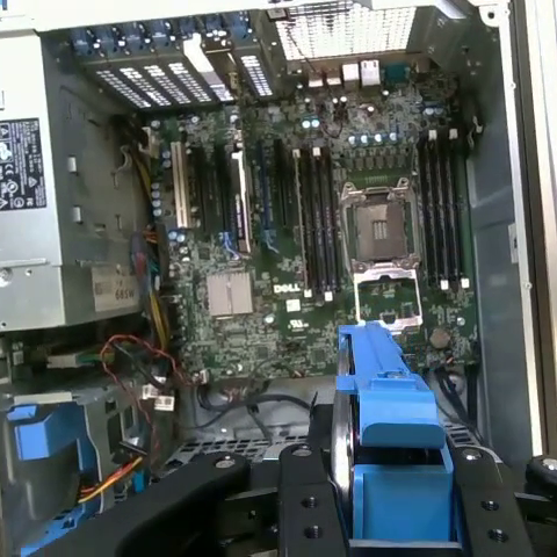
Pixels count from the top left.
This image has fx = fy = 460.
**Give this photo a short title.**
Inside an open desktop computer

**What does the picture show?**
A gripper holds a blue plastic part over an open computer case, with a green Dell circuit board and loose cables inside.

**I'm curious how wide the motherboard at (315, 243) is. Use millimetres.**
The estimated width of the motherboard at (315, 243) is 309mm.

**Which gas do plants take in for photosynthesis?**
Carbon dioxide

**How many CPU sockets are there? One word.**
One

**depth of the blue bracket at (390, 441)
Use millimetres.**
From the viewpoint of this photo, the blue bracket at (390, 441) is 104mm away.

